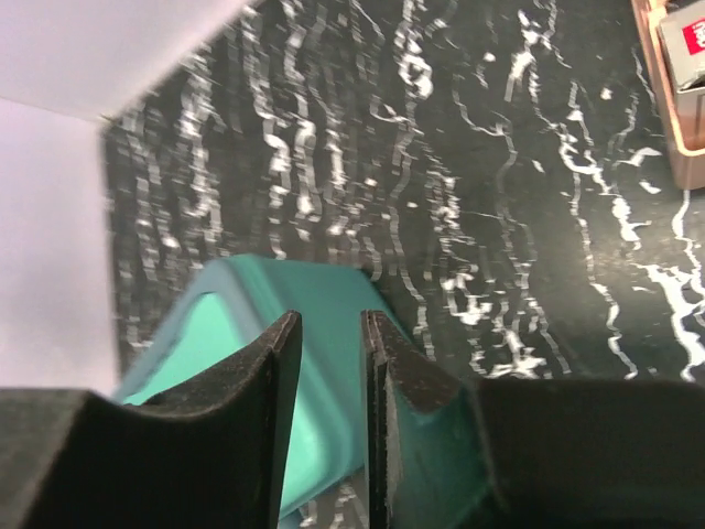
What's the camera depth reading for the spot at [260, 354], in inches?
Roughly 3.9 inches
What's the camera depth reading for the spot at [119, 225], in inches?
Roughly 26.1 inches
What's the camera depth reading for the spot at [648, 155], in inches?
Roughly 10.5 inches
